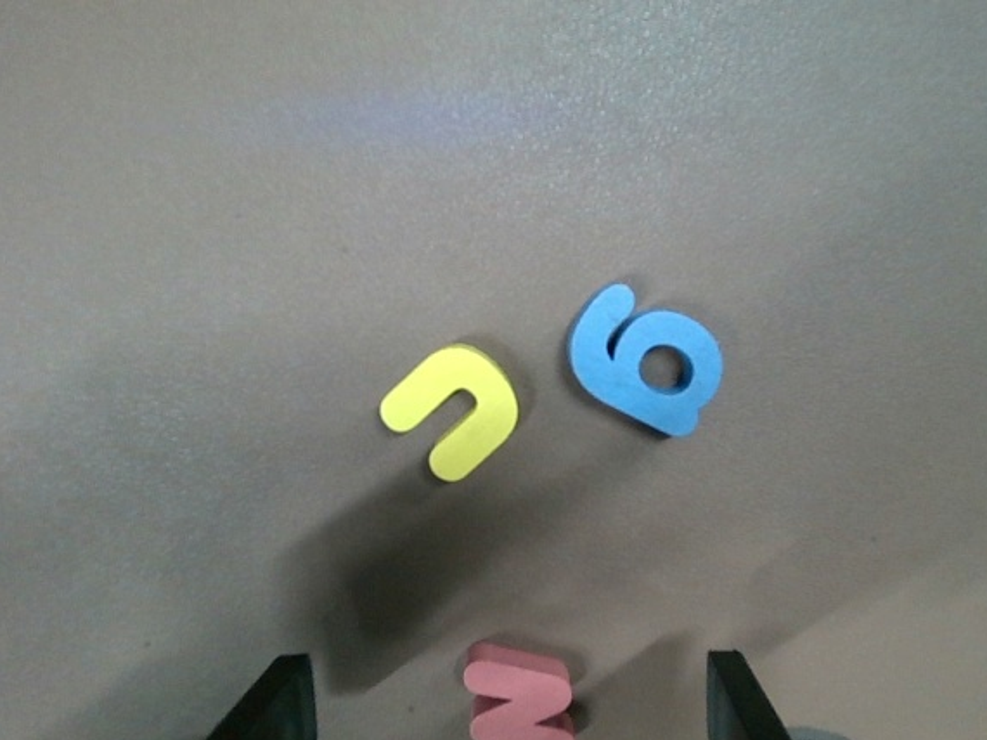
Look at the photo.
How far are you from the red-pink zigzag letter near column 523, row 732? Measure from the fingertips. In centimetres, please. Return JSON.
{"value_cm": 1.6}
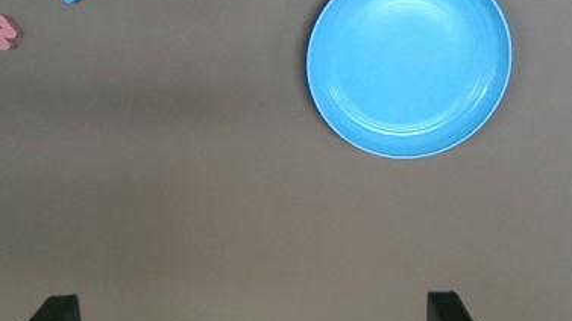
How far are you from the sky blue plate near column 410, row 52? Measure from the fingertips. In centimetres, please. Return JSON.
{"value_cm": 44.5}
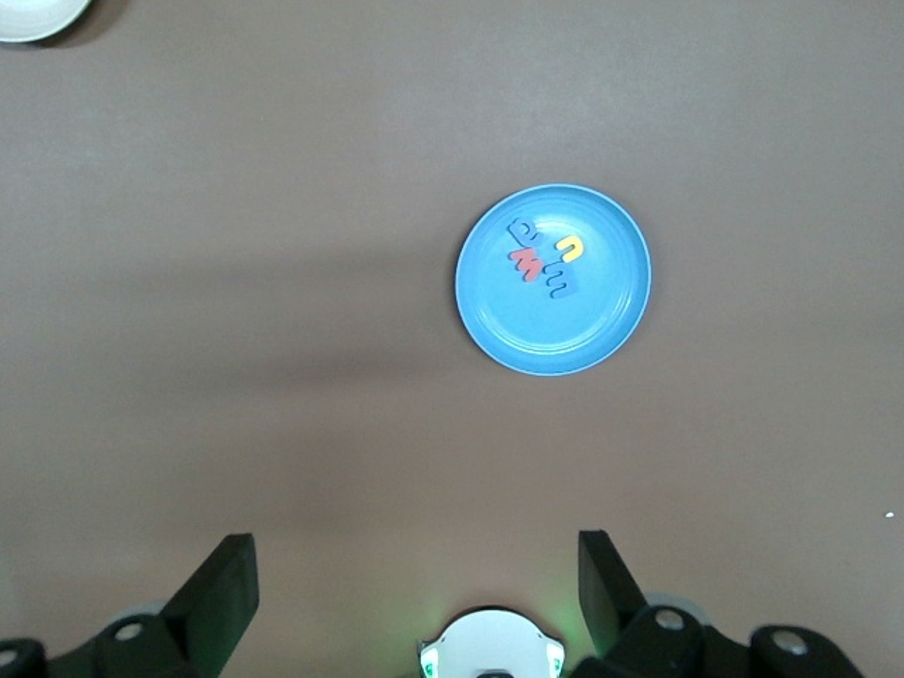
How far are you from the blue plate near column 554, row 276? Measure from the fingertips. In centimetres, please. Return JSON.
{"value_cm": 43.7}
